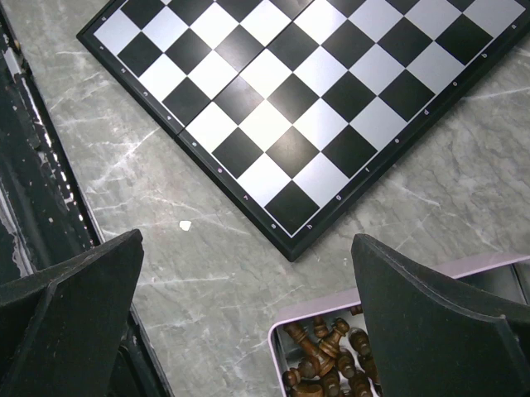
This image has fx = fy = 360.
Is the lilac-rimmed tin near (499,285) positioned on the right or on the left of the board near (315,91), as seen in the image?
right
If the black arm rail near (25,165) stays put, which way does the lilac-rimmed tin near (499,285) go to reach it, right or left?
left
In the frame, which way do you look from the black arm rail near (25,165) to find the board near (315,91): down or up?
up
